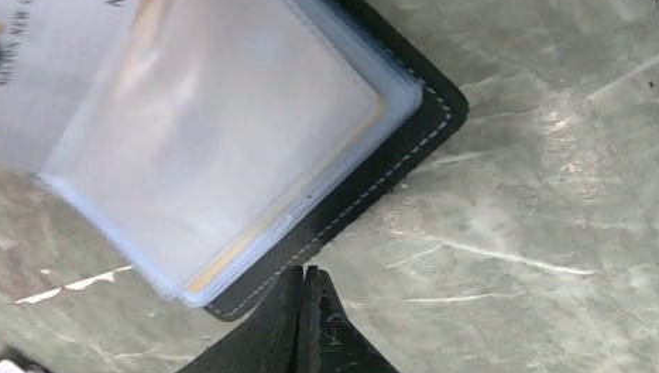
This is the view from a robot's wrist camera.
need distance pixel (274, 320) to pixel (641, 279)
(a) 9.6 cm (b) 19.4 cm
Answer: (a)
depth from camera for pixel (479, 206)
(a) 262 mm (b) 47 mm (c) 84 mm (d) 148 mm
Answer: (d)
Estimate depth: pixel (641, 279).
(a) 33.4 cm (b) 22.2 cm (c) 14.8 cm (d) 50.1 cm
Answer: (c)
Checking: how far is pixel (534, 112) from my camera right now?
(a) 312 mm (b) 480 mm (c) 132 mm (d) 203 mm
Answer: (c)
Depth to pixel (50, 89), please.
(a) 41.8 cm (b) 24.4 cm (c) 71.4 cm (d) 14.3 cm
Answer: (d)
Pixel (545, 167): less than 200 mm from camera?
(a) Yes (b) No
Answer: (a)
